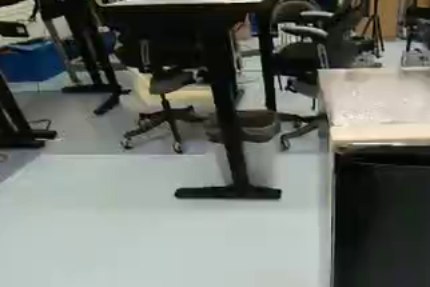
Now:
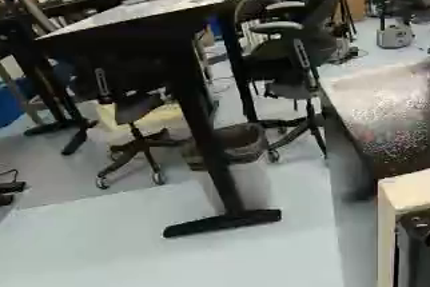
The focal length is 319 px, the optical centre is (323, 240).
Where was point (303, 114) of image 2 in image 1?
[318, 112]
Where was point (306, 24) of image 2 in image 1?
[331, 32]
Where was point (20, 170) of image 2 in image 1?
[53, 120]
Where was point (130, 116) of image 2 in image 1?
[163, 88]
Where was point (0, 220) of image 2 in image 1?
[30, 161]
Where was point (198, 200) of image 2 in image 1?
[210, 170]
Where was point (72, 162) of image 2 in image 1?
[102, 121]
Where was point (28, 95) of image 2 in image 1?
[71, 55]
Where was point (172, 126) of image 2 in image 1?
[199, 104]
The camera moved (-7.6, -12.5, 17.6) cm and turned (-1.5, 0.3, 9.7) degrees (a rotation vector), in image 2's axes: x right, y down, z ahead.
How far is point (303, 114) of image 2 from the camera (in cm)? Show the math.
Match in image 1: (318, 112)
Lens distortion: small
With the camera's turn undone = (318, 112) rotated by (1.5, -0.3, -9.7) degrees = (294, 105)
Shift in x = 294 - 303 = -9 px, too small to triangulate
Estimated depth ≈ 241.0 cm
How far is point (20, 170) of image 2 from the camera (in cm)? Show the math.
Match in image 1: (53, 120)
Lens distortion: too large to triangulate
Estimated depth ≈ 237.3 cm
